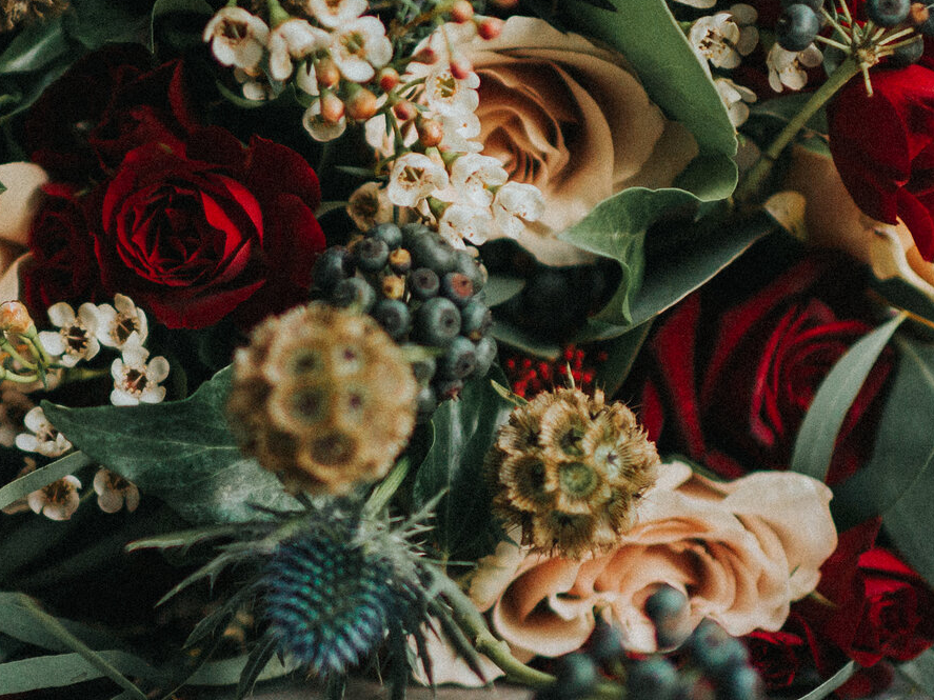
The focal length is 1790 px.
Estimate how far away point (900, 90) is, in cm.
37.9
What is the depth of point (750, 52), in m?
0.404
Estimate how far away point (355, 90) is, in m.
0.386
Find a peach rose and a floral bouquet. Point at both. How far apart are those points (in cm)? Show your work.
Peach rose: pixel (676, 551), depth ≈ 40.7 cm
Floral bouquet: pixel (260, 217), depth ≈ 38.6 cm
Offset across the image ≈ 12.0 cm
Depth offset = 40.7 − 38.6 = 2.1 cm
Straight-line distance = √(offset across the image² + depth offset²) = √(12.0² + 2.1²) = 12.2 cm
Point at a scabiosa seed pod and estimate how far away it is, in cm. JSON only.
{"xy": [323, 398], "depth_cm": 32.7}
